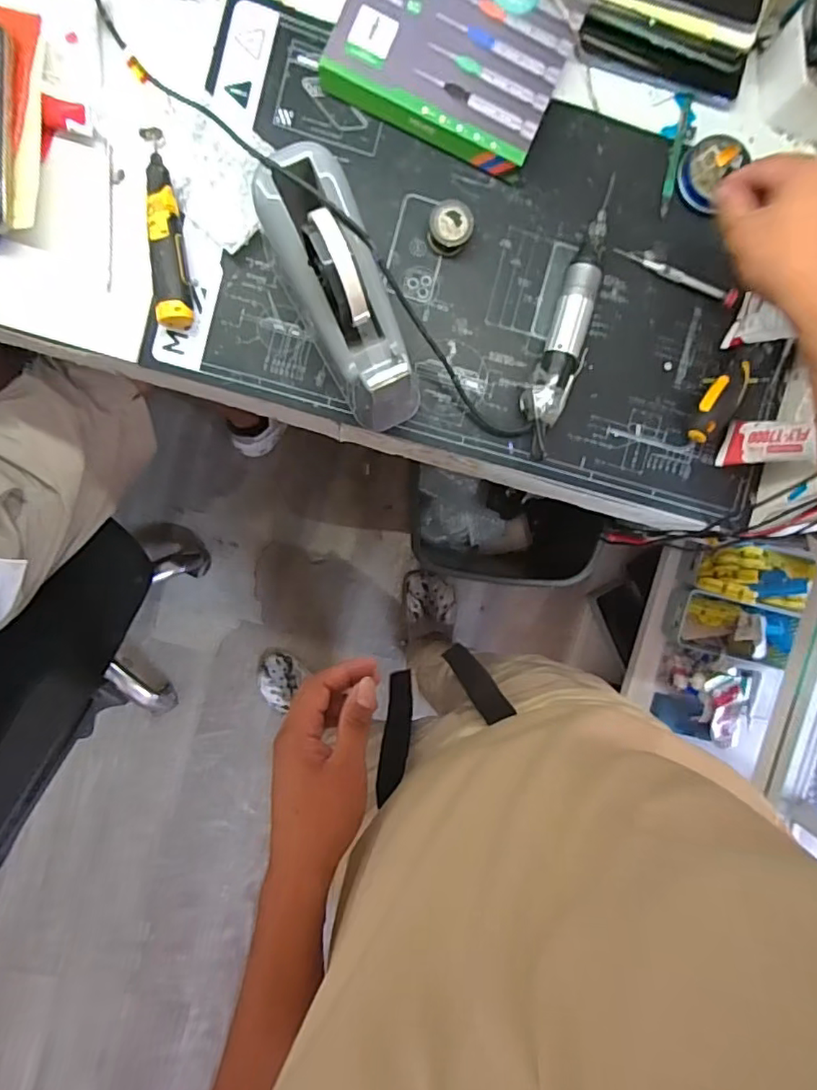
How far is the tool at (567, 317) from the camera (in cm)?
52.9
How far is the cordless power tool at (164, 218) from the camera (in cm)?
49.3
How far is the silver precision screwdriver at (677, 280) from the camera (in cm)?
54.3
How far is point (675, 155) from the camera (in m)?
0.54
